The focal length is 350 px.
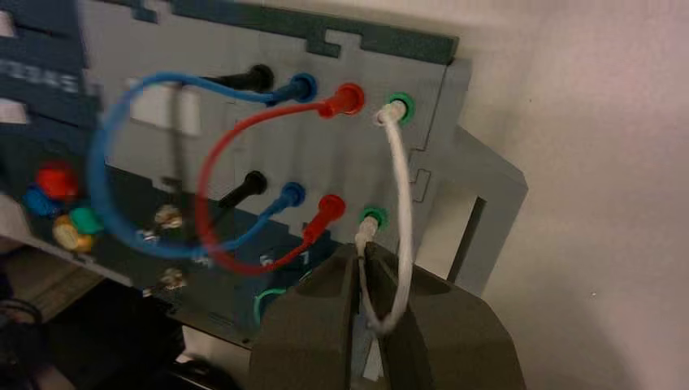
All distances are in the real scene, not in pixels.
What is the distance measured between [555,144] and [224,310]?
0.251 meters

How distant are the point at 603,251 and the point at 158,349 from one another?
0.574 meters

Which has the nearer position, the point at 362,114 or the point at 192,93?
the point at 362,114

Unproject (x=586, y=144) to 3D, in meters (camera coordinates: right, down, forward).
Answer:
(0.148, -0.030, 0.208)

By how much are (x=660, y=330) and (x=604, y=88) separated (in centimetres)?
17.5

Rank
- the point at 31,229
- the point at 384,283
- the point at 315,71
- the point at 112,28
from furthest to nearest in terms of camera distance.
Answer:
the point at 31,229, the point at 112,28, the point at 315,71, the point at 384,283

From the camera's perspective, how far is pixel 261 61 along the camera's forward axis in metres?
0.165

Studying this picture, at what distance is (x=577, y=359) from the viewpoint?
268 mm

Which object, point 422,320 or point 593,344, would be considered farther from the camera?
point 593,344

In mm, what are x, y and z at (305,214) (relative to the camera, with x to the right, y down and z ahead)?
(-20, 12, 193)

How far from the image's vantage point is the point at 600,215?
0.221 meters

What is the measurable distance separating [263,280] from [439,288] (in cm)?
15.7

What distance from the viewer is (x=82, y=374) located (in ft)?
1.413

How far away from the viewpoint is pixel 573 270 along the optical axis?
0.791 ft

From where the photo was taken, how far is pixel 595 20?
0.604ft

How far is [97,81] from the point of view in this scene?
205 millimetres

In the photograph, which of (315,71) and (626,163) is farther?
(626,163)

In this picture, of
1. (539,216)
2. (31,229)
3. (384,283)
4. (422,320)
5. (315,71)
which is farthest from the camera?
(31,229)

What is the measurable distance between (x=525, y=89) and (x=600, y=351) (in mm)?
207

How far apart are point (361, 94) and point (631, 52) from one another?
0.154 metres

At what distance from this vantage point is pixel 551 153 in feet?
0.711

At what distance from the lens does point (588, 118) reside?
20.3 cm

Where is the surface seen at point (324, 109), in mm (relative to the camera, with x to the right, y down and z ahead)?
(-7, -31, 129)
